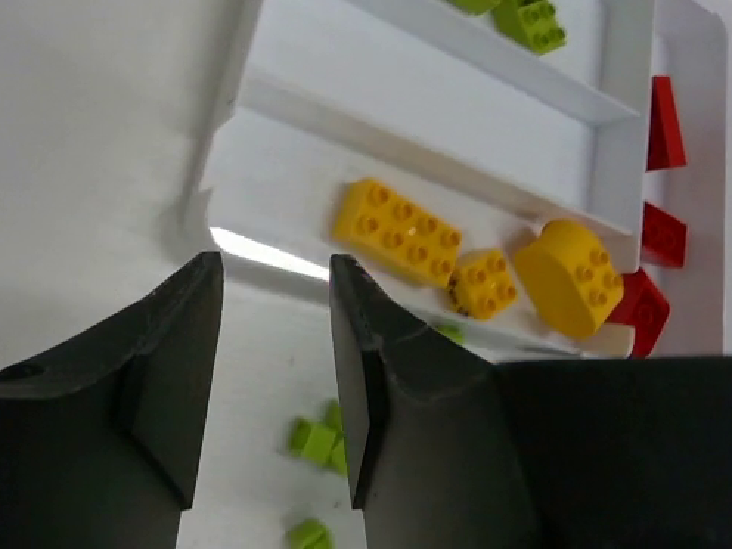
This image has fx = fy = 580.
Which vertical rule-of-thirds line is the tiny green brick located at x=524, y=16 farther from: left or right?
left
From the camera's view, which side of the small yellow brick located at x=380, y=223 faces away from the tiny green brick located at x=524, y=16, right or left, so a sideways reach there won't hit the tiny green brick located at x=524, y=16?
left
